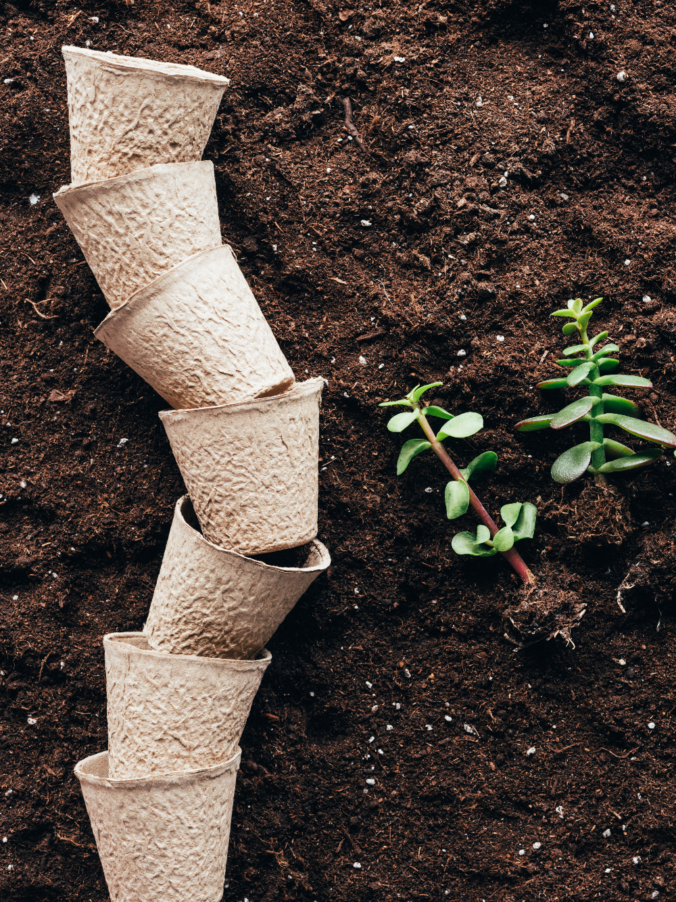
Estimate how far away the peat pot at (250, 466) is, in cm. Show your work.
Opposite edges: (243, 402), (244, 555)
True size ≈ 5.9 cm
Apparent size = sqrt((244 - 243)^2 + (555 - 402)^2) = 153 px
Focal length ≈ 2200 px
Distance = focal length * true size / apparent size = 2200 * 5.9 / 153 = 84.8 cm
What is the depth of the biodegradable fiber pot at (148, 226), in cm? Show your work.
Opposite edges: (76, 240), (213, 169)
True size ≈ 6.0 cm
Apparent size = sqrt((213 - 76)^2 + (240 - 169)^2) = 154 px
Distance = focal length * true size / apparent size = 2200 * 6.0 / 154 = 85.7 cm
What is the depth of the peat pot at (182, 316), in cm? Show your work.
Opposite edges: (197, 254), (268, 396)
True size ≈ 6.1 cm
Apparent size = sqrt((268 - 197)^2 + (396 - 254)^2) = 159 px
Distance = focal length * true size / apparent size = 2200 * 6.1 / 159 = 84.4 cm
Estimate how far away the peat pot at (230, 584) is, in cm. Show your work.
Opposite edges: (174, 508), (330, 562)
True size ≈ 6.4 cm
Apparent size = sqrt((330 - 174)^2 + (562 - 508)^2) = 165 px
Distance = focal length * true size / apparent size = 2200 * 6.4 / 165 = 85.3 cm
